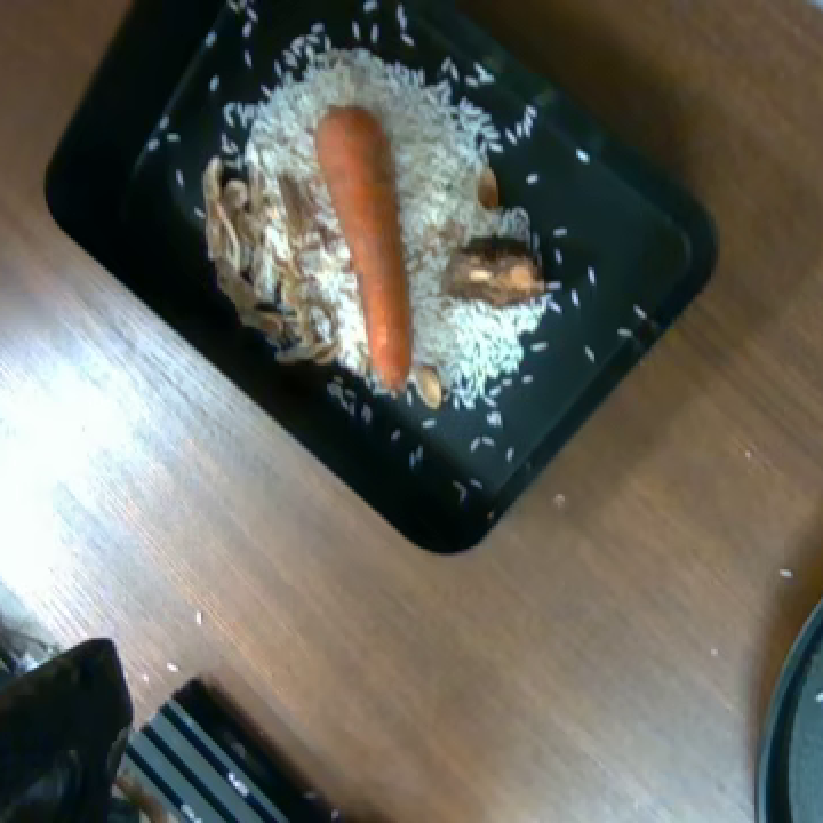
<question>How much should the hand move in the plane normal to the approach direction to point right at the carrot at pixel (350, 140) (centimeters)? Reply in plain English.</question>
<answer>The in-plane displacement from the gripper axis to the carrot at pixel (350, 140) amounts to 6.2 cm left and 3.8 cm up.</answer>
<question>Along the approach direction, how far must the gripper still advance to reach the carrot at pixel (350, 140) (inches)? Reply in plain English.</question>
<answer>Only counting the approach direction, the carrot at pixel (350, 140) is forward of the fingertip plane by 10.5 in.</answer>
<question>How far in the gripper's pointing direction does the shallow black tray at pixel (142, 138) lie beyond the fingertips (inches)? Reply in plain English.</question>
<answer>The along-axis distance from the fingertips to the shallow black tray at pixel (142, 138) works out to 12.8 in.</answer>
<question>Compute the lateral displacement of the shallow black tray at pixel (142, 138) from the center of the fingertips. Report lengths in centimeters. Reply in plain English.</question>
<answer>Taken left-right from the claw, the shallow black tray at pixel (142, 138) is located 17.8 cm left.</answer>
